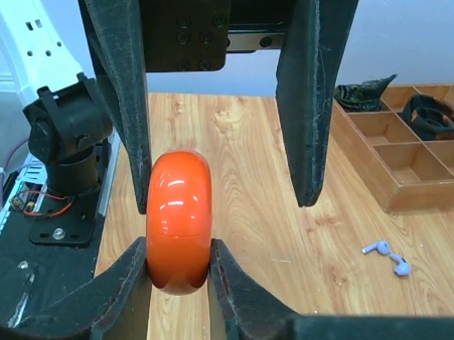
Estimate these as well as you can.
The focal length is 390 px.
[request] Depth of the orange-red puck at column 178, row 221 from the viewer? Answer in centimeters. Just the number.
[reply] 11.3
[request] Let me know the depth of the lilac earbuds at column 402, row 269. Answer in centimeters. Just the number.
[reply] 44.4
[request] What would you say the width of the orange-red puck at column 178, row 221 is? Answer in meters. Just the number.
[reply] 0.019
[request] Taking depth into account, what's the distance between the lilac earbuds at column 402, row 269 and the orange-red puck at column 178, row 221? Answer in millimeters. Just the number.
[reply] 415
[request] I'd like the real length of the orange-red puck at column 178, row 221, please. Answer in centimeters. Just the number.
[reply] 4.6
